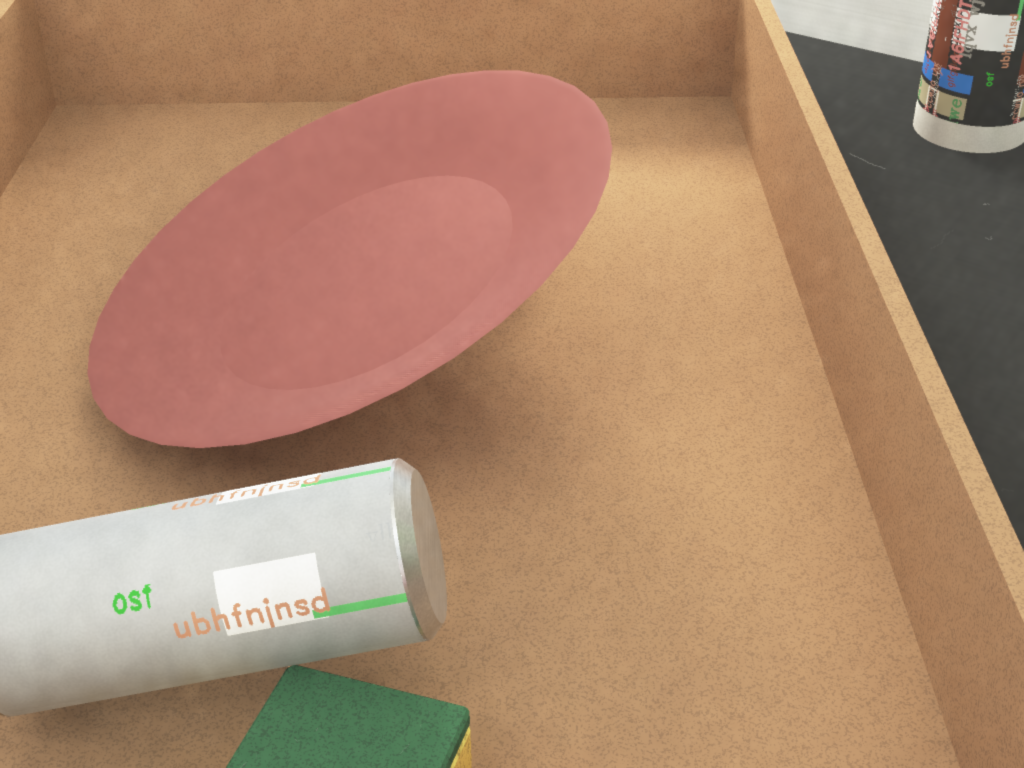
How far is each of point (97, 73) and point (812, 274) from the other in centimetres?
42.6

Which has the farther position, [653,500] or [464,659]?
[653,500]

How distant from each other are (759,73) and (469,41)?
16.7 centimetres

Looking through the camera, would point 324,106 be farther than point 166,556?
Yes

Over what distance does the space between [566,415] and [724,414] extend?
0.203 feet

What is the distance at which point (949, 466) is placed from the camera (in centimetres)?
41.3

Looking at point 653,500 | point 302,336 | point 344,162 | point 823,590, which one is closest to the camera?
point 823,590

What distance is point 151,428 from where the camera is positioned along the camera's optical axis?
0.511m

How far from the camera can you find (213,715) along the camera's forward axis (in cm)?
42.6

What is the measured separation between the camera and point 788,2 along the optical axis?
104.7 centimetres

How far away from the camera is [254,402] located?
52.5 centimetres

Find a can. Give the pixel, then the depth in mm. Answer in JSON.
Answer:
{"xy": [218, 586], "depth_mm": 382}

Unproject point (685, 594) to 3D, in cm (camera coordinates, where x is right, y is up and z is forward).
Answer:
(5.8, -7.0, 46.7)

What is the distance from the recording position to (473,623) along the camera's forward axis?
0.457 meters

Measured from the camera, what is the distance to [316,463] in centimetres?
52.6

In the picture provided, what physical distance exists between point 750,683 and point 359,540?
0.138 metres

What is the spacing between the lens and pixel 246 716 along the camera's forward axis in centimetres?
42.6

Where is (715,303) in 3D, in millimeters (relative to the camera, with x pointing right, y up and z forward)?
(90, 35, 615)
